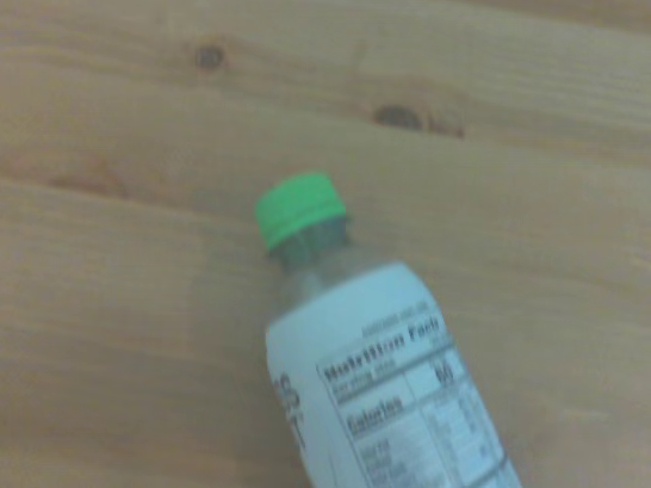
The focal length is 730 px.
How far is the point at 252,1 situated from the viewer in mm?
281

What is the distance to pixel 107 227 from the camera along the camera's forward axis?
256mm

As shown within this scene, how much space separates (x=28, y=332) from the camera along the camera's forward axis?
24.6 cm

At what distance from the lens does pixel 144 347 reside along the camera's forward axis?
24.7cm

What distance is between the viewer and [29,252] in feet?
0.83

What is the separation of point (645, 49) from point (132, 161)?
0.647ft

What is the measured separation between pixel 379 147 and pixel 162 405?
0.384 feet

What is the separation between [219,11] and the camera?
27.9 centimetres

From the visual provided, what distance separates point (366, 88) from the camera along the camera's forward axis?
272 mm

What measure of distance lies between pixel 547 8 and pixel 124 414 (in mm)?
215

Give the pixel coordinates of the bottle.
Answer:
[380, 412]

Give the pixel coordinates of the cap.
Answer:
(303,208)

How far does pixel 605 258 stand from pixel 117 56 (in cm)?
19.1

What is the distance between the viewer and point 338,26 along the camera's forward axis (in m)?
0.28

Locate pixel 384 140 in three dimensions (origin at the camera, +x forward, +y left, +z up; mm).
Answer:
(267, -22, 38)

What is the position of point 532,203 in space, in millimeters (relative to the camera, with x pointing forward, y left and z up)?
(263, -75, 15)
